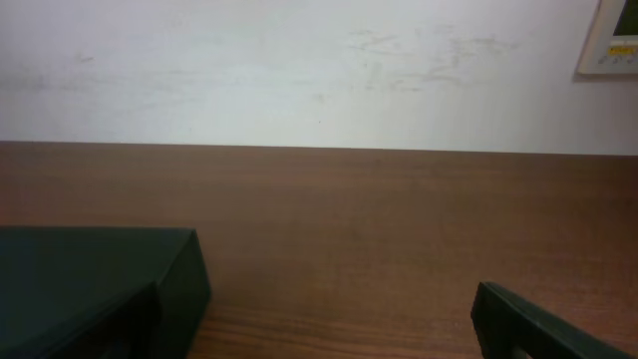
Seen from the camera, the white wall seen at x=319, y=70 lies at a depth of 57.3 cm.
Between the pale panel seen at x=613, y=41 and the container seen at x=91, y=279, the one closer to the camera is the container.
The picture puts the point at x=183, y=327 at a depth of 26.3 cm.
